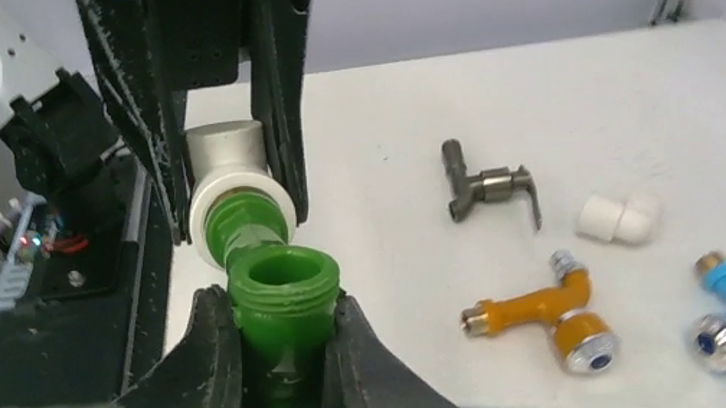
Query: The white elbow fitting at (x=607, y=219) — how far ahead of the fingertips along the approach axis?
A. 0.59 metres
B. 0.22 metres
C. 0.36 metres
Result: B
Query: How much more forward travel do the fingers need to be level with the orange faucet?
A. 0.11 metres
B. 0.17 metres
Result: A
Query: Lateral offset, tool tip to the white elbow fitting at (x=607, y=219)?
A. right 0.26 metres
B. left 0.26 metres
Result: A
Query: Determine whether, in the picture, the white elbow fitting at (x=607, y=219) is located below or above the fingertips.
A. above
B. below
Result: A
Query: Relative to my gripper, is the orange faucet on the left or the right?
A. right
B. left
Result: A
